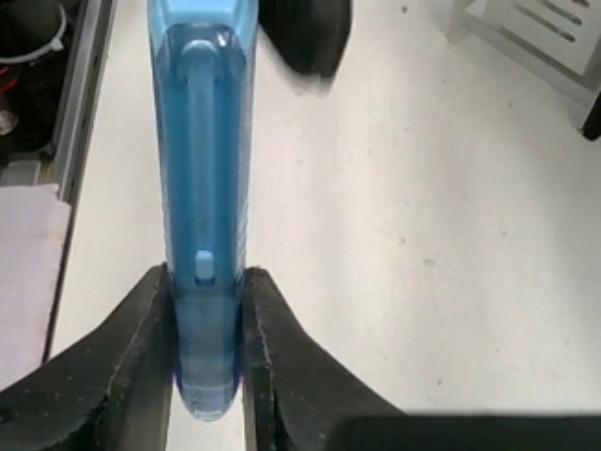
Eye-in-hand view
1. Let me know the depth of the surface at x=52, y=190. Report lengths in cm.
42.8 centimetres
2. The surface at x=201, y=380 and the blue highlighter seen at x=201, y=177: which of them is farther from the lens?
the surface at x=201, y=380
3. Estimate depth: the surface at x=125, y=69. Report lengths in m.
0.483 metres
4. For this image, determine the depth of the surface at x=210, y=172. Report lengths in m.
0.098 metres
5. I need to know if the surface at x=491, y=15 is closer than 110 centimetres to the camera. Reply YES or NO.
YES
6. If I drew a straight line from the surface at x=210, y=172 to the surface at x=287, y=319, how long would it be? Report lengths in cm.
2.9 centimetres
